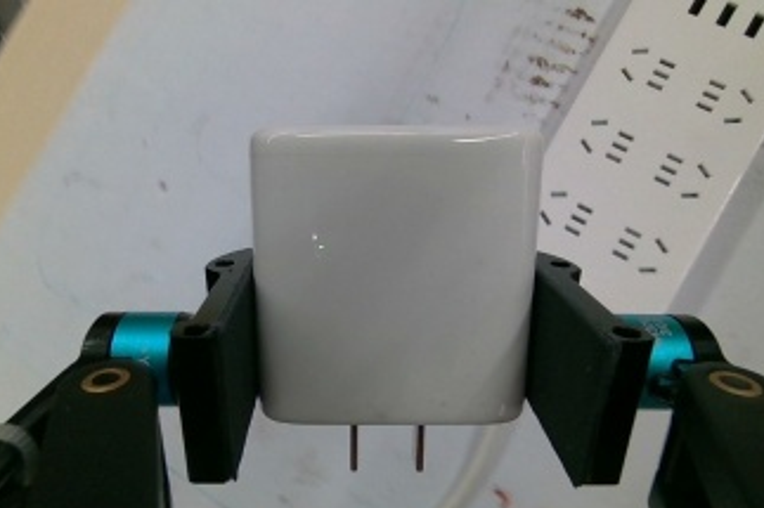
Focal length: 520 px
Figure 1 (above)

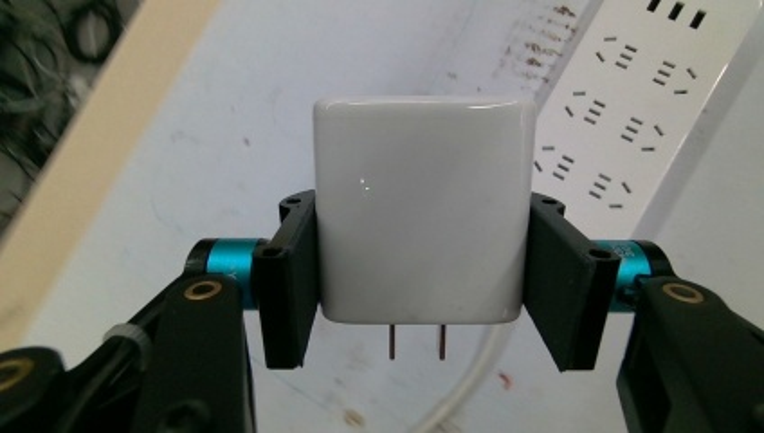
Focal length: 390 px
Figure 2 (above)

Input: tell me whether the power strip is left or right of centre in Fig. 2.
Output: right
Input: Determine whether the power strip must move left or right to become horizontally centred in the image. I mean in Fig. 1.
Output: left
